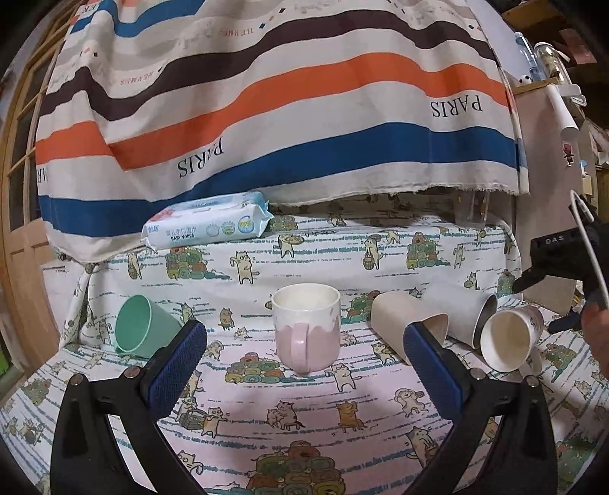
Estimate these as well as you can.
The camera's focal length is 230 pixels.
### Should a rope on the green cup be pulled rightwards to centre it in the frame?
yes

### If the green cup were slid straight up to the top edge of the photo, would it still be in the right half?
no

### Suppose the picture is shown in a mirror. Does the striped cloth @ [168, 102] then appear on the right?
yes

